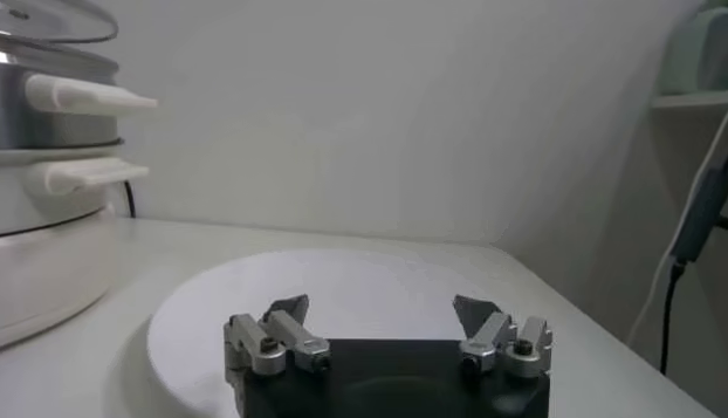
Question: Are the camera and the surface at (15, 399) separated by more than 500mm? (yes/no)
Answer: No

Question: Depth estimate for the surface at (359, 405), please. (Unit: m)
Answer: 0.120

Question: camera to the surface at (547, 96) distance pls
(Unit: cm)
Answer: 61.7

